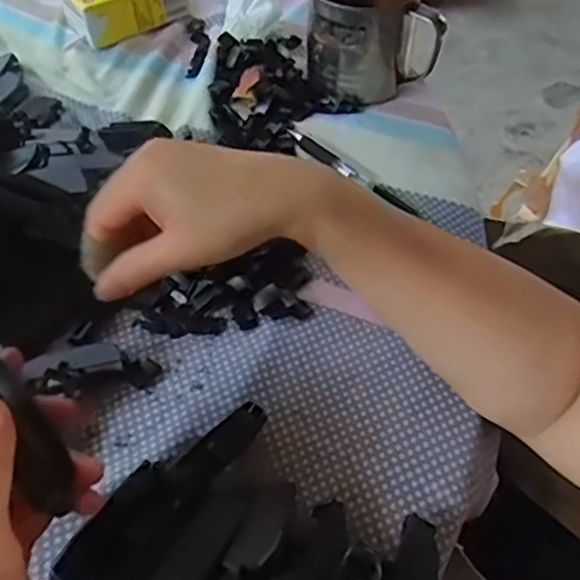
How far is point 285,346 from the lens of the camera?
402 mm

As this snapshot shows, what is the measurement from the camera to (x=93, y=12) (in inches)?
22.92

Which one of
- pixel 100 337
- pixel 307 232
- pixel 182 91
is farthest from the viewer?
pixel 182 91

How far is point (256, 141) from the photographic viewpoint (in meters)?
0.519

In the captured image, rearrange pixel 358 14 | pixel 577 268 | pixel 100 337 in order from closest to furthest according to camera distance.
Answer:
1. pixel 100 337
2. pixel 358 14
3. pixel 577 268

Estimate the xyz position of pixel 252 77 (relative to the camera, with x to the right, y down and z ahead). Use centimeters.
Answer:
(-3.2, -18.2, 56.4)

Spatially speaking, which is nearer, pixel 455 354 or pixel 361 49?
pixel 455 354

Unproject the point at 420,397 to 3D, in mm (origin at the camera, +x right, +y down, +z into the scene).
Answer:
(75, 62, 384)

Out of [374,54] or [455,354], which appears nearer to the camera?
[455,354]

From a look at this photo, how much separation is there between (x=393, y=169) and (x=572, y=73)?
1.845 m

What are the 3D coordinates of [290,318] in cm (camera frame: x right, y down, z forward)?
(0.0, 1.7, 41.5)

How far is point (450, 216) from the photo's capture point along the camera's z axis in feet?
1.573

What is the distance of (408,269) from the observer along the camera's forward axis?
33.5 centimetres

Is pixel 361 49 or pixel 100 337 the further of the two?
pixel 361 49

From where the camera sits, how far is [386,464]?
0.359 metres

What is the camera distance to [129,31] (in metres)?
0.624

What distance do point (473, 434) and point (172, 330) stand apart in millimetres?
186

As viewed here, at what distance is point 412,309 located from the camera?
13.70 inches

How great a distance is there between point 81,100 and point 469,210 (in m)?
0.338

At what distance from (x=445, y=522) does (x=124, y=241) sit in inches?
8.53

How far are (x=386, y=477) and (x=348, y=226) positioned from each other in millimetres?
136

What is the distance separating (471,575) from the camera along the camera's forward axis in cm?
52.0

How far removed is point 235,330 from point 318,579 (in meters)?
0.165
